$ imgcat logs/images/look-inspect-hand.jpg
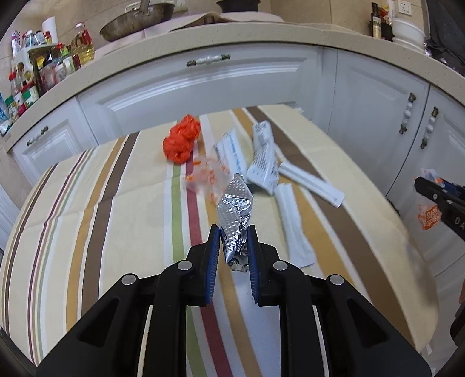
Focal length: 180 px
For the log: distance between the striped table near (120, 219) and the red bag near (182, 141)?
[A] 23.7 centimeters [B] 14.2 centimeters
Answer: [B]
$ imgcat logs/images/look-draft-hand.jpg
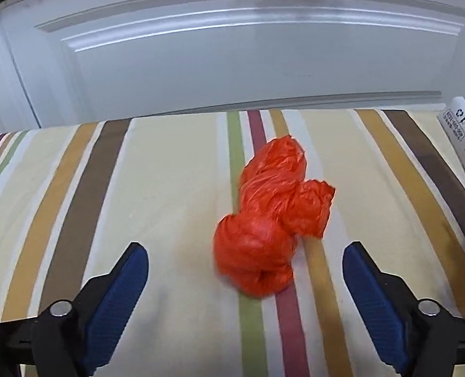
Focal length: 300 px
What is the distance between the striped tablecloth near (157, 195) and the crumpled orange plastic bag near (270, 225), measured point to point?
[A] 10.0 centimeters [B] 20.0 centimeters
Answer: [A]
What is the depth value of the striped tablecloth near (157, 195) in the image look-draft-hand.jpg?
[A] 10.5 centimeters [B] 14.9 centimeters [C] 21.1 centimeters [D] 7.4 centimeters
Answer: [C]
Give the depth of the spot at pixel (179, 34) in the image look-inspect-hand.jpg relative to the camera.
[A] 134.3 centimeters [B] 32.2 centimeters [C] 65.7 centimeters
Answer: [B]
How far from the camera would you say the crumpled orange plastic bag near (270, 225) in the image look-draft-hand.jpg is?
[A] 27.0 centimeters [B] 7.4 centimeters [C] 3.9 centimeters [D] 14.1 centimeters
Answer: [D]
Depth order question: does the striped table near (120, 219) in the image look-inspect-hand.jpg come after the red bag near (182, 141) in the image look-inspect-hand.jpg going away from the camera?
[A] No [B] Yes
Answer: [A]
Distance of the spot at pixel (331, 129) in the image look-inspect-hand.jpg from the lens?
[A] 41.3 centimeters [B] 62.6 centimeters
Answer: [B]
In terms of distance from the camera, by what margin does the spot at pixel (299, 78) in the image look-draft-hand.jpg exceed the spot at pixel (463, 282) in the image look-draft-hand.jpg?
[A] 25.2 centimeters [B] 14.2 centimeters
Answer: [A]
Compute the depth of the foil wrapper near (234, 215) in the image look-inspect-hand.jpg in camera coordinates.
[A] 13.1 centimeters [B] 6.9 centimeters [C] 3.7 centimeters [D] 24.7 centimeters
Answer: [A]
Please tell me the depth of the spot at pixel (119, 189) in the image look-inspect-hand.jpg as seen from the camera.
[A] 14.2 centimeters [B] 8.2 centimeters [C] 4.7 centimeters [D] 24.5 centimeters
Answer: [D]
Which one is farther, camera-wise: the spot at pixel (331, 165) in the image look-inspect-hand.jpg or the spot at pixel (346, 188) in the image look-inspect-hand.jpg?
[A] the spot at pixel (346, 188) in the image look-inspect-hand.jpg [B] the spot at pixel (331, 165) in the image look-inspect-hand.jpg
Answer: [B]
